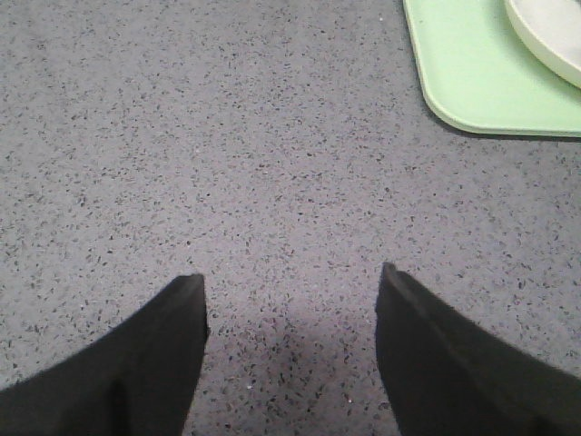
[request] Say the depth of pixel (268, 205).
[reply] 25.9 centimetres
[request] Depth comparison between pixel (78, 43) and pixel (123, 303): which is farther?
[reply] pixel (78, 43)
[request] Estimate the distance between the camera and pixel (278, 319).
[reply] 22.5 centimetres
[request] Hey, which is nearer the camera, pixel (304, 282) or pixel (287, 32)?
[reply] pixel (304, 282)
